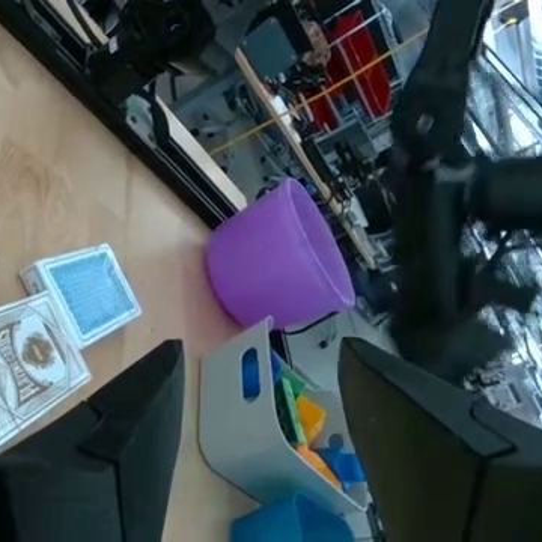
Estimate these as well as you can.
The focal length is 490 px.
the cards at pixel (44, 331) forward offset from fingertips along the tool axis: 0.169 meters
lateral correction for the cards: Left
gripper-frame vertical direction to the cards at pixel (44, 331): Down
